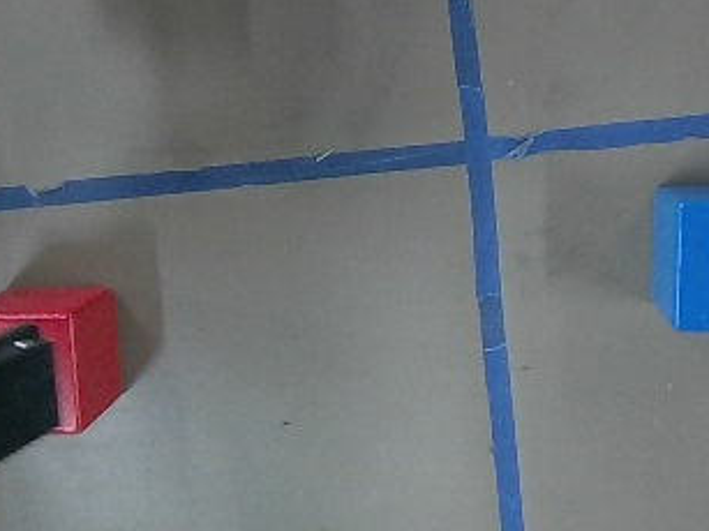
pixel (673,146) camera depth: 17.0 inches.
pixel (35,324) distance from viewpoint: 16.5 inches.
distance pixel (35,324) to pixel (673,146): 10.3 inches.
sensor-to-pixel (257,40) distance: 17.4 inches.
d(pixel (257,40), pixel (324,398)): 6.1 inches.
